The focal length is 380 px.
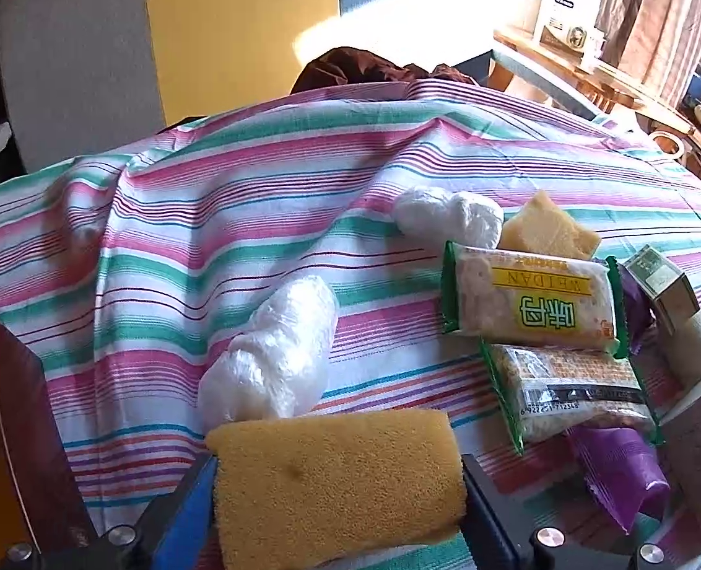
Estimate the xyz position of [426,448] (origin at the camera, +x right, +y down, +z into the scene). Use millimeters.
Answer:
(23, 47, 103)

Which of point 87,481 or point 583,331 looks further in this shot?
point 583,331

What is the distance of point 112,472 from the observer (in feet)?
0.421

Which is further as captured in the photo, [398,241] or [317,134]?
[317,134]

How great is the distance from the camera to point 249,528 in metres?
0.086

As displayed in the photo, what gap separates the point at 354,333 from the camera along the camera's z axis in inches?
7.46

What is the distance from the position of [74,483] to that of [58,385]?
0.060m

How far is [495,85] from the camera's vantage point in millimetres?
1084

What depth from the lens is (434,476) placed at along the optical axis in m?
0.096

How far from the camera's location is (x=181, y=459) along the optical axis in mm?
139

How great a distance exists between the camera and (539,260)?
0.628 feet

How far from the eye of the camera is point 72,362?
0.167m

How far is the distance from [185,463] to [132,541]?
8.7 cm

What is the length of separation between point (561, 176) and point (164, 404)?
1.262 feet

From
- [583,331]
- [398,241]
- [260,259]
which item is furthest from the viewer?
[398,241]

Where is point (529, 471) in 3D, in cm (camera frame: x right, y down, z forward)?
(8.6, 8.3, 14.9)

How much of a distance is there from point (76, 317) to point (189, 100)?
0.681 metres

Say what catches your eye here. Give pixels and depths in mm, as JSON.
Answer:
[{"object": "large yellow sponge", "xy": [337, 499], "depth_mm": 92}, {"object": "purple wrapper", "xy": [622, 468], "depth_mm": 120}]
